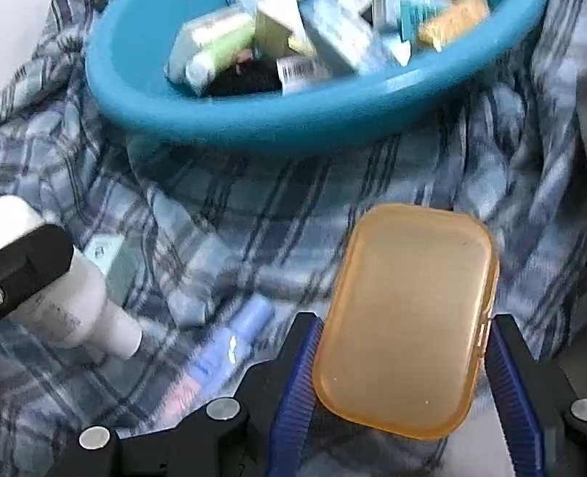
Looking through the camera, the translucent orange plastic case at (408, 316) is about 10.3 cm away.
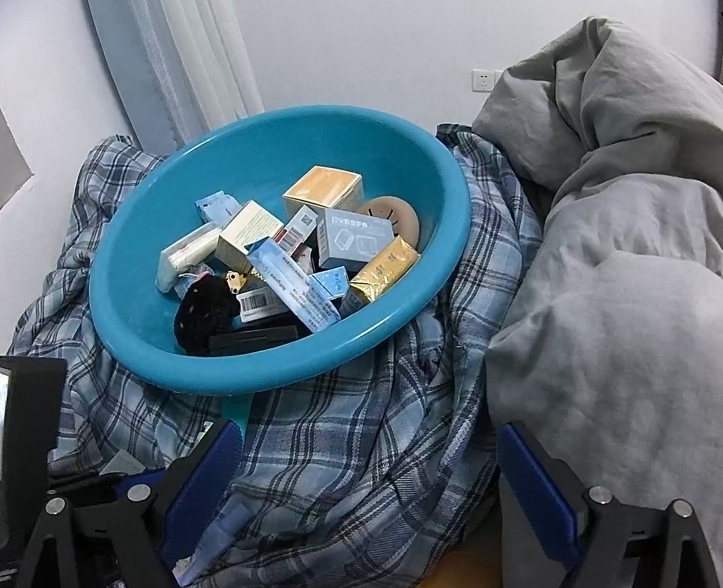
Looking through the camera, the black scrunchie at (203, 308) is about 24.2 cm away.
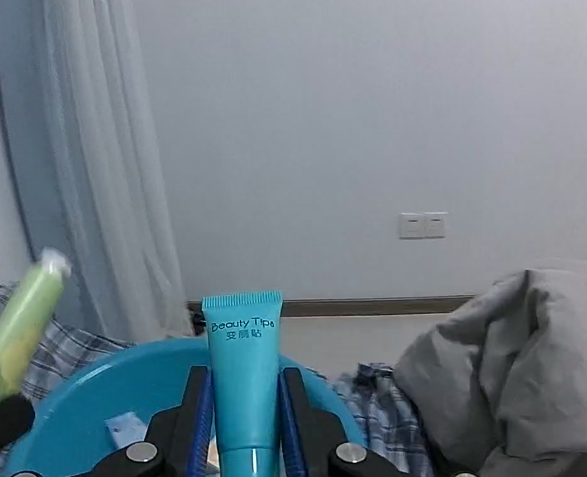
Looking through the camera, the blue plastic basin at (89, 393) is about 36.4 cm away.
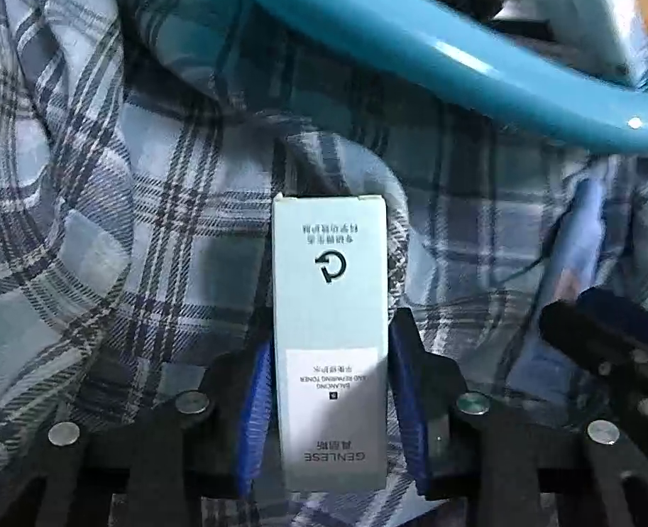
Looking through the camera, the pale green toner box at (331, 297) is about 9.8 cm away.
